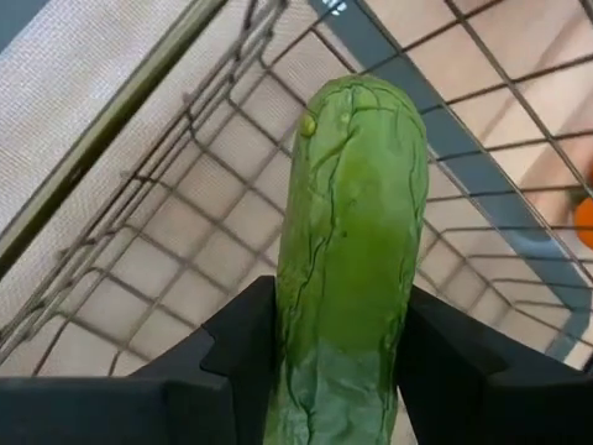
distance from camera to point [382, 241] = 7.8 cm
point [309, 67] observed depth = 20.2 cm
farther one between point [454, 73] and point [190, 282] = point [454, 73]
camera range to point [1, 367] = 17.6 cm
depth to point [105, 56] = 17.0 cm
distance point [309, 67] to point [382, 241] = 15.0 cm
